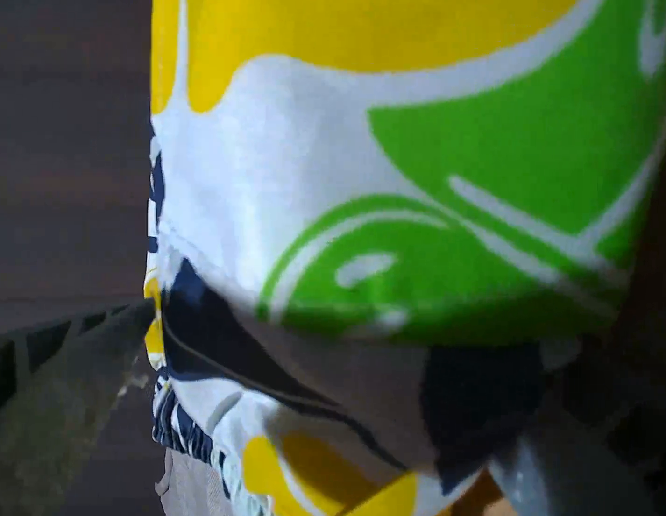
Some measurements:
Between the point at (102, 501) and the point at (227, 207), the one that comes first in depth is the point at (227, 207).
Going straight from the point at (609, 392) to the point at (102, 501) covers 1572mm.
The z-distance from the camera to the point at (118, 128) is 750mm.
